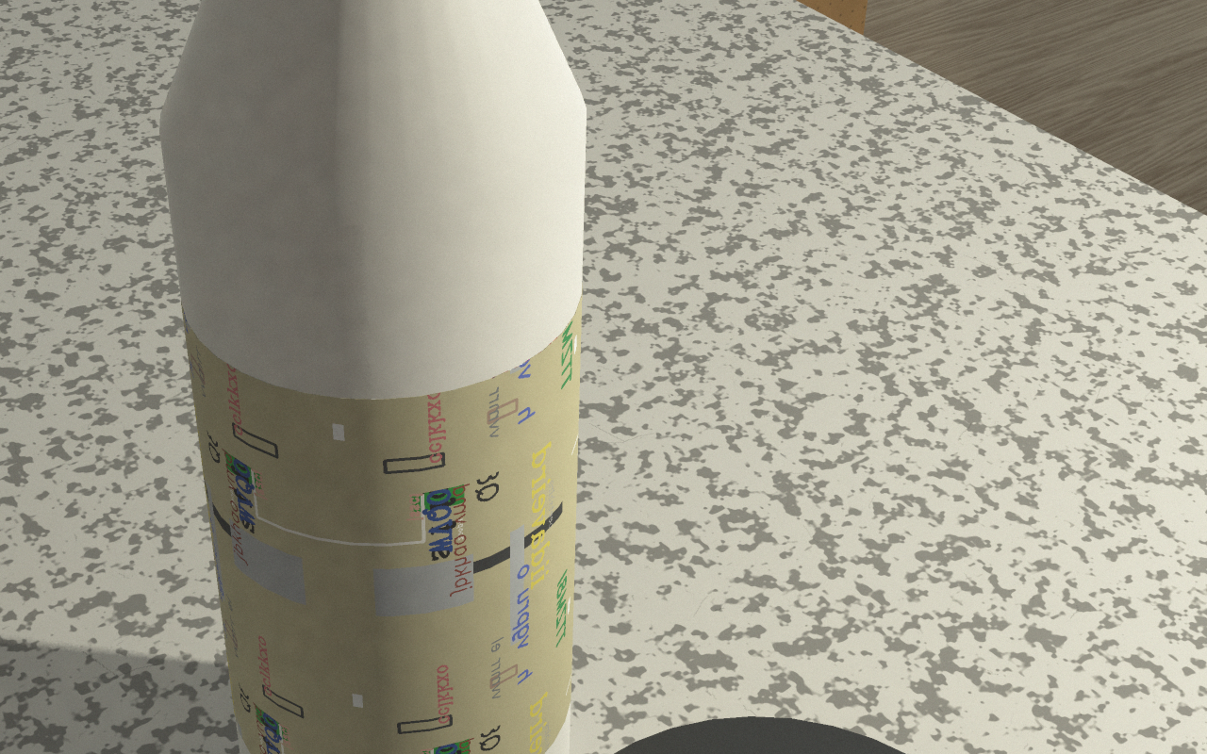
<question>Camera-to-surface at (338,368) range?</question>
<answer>316 millimeters.</answer>
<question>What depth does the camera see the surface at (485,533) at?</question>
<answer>346 millimeters.</answer>
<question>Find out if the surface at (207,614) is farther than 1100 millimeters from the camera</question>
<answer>No.</answer>
